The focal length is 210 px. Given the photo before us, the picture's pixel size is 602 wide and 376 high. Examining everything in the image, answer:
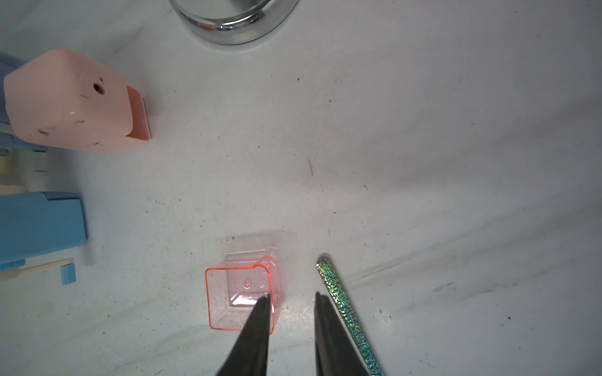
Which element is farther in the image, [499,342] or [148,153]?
[148,153]

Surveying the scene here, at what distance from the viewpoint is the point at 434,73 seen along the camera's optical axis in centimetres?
18.2

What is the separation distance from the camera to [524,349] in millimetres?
171

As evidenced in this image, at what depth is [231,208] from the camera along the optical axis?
0.212 metres

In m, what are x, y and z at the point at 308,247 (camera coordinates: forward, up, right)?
(0.199, -0.052, 0.016)

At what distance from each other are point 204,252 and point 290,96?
16.9 centimetres

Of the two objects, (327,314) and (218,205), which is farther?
(218,205)

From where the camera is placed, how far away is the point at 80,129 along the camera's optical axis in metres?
0.162

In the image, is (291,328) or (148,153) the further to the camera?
(148,153)

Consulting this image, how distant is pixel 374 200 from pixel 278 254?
0.101 meters

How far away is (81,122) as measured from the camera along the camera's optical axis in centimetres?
15.6

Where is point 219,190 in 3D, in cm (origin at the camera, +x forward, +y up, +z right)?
(21.4, -0.2, -7.4)

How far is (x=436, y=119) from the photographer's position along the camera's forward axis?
7.13 inches

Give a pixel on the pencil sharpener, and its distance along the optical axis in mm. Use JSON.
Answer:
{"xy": [68, 101], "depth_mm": 150}

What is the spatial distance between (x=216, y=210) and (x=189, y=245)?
4.6 cm

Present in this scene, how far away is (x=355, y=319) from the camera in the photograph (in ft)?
0.616

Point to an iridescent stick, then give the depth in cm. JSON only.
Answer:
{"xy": [348, 316], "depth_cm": 18.9}

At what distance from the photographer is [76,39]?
0.243m

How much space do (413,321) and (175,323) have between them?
23.3 centimetres
